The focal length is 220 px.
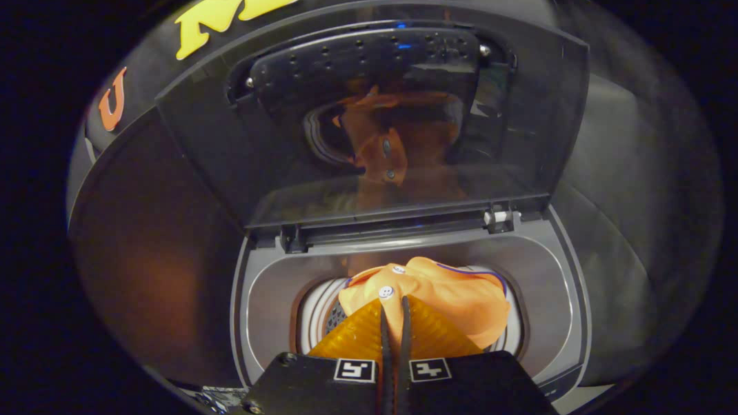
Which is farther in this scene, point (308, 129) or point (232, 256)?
point (232, 256)

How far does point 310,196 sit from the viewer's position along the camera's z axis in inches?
8.26

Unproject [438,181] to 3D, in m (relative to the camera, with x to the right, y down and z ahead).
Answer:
(0.061, -0.026, 0.188)

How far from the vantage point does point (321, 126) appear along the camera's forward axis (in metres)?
0.153

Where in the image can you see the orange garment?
(461,298)

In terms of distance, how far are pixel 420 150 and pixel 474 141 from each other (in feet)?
0.146

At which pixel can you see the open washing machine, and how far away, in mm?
(557, 284), 138 mm

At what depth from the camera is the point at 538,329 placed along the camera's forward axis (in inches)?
5.12

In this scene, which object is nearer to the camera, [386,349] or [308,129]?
[386,349]

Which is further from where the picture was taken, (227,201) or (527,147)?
(227,201)

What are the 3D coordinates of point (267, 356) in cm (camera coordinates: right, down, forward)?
(-12.3, 18.9, 17.2)

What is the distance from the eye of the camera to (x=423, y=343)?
8.3cm

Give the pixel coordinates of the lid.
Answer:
[225,133]

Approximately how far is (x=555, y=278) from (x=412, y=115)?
0.212 metres

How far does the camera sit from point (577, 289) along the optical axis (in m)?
0.119

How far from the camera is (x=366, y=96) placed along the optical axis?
0.133m

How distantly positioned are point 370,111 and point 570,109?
0.554 ft

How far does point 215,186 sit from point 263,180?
0.068 meters

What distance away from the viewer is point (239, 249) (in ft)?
0.829

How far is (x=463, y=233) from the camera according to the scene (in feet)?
0.674
